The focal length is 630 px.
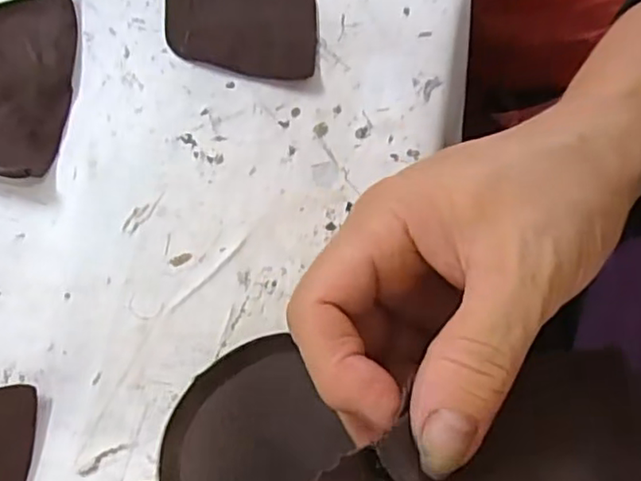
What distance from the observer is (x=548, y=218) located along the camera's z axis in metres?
0.168

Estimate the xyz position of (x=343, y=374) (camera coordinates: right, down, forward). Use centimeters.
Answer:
(0.6, 3.5, 16.5)

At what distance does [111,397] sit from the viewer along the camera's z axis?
252 mm

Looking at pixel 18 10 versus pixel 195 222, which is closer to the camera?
pixel 195 222

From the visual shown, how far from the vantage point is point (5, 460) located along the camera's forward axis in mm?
241

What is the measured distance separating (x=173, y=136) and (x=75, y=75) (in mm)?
59

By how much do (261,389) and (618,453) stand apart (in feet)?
0.394

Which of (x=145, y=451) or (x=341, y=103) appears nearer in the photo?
(x=145, y=451)

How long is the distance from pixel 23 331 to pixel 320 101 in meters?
0.164

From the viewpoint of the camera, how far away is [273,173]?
11.20 inches

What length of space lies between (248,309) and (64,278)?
80 mm

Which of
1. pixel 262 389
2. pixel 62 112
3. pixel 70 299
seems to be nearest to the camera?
pixel 262 389

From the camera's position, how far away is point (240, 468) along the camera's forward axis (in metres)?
0.230

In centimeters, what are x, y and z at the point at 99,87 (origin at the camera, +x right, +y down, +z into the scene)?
(-10.5, -7.3, 30.0)

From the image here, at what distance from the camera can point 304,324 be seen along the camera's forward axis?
172mm

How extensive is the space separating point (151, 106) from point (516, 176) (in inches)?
7.29

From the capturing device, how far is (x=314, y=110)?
0.294m

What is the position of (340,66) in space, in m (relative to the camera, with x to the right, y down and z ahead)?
(0.010, -0.083, 0.302)

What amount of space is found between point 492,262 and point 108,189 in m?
0.183

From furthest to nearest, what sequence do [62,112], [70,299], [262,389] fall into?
[62,112] → [70,299] → [262,389]

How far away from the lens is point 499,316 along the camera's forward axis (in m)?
0.161

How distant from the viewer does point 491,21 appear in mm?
682
